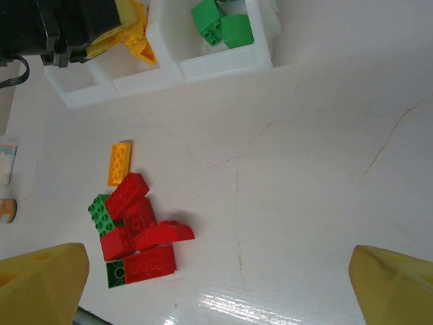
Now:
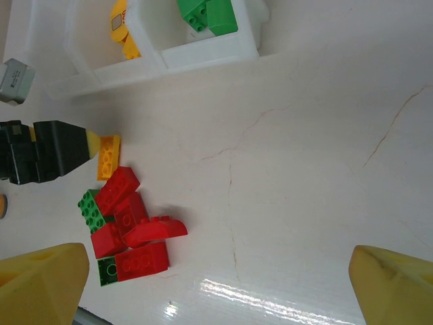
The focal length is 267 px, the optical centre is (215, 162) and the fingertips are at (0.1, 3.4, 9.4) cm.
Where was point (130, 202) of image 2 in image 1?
[140, 206]
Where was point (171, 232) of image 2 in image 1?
[178, 236]
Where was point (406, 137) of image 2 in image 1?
[403, 147]
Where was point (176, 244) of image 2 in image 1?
[183, 247]
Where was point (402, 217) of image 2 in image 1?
[401, 223]
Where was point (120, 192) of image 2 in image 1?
[130, 197]
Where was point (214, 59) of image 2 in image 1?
[230, 69]
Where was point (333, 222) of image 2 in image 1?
[334, 227]
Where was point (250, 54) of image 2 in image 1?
[265, 64]
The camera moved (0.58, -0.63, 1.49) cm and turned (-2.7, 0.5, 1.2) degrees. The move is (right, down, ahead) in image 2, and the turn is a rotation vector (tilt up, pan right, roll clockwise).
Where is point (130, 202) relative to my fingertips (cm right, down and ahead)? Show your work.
Same point in image 1: (140, 206)
Lens distortion: small
Without the rotation = (140, 206) rotated by (2.7, -0.5, -1.2) degrees = (139, 195)
Parallax in x = 139 - 130 = 9 px, too small to triangulate
Depth by eye ≈ 32.1 cm
Right of the camera = (x - centre x) · depth / focal length = (130 - 215) · 32.1 / 267 = -10.2 cm
Down from the camera = (y - centre y) · depth / focal length = (202 - 162) · 32.1 / 267 = 4.8 cm
From the fingertips = (right, down, depth) - fingertips = (-10.2, 4.8, 32.1) - (0.1, 3.4, 9.4) = (-10.3, 1.4, 22.7) cm
Would closing now pinch that exact spot? no
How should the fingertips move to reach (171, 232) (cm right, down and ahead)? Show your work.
Same point in image 1: (178, 236)
Lens distortion: small
Without the rotation = (178, 236) rotated by (2.7, -0.5, -1.2) degrees = (177, 223)
Parallax in y = 223 - 232 = -9 px, too small to triangulate
Depth by eye ≈ 27.7 cm
Right of the camera = (x - centre x) · depth / focal length = (171 - 215) · 27.7 / 267 = -4.6 cm
Down from the camera = (y - centre y) · depth / focal length = (232 - 162) · 27.7 / 267 = 7.3 cm
From the fingertips = (right, down, depth) - fingertips = (-4.6, 7.3, 27.7) - (0.1, 3.4, 9.4) = (-4.7, 3.9, 18.3) cm
Would closing now pinch that exact spot? no
